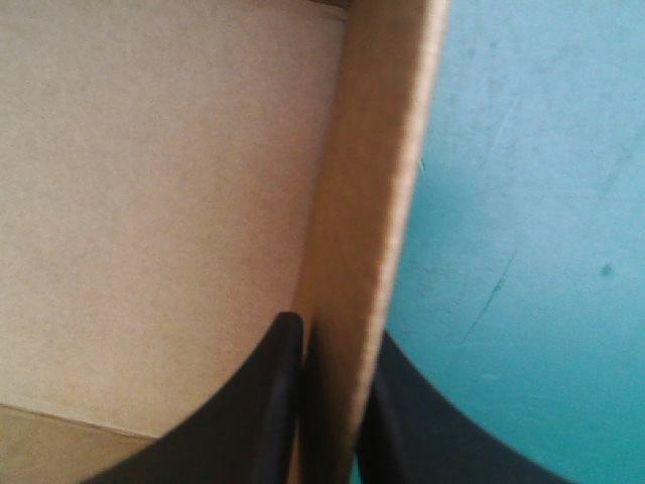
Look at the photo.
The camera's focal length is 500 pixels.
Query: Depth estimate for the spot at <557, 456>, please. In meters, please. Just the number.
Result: 0.195
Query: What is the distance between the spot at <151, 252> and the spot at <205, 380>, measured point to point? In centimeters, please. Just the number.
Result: 5.5
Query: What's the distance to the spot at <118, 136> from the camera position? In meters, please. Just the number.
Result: 0.174
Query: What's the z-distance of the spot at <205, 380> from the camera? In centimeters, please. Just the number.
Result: 19.5
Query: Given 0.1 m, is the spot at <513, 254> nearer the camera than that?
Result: no
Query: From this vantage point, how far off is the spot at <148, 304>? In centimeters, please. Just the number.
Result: 18.9
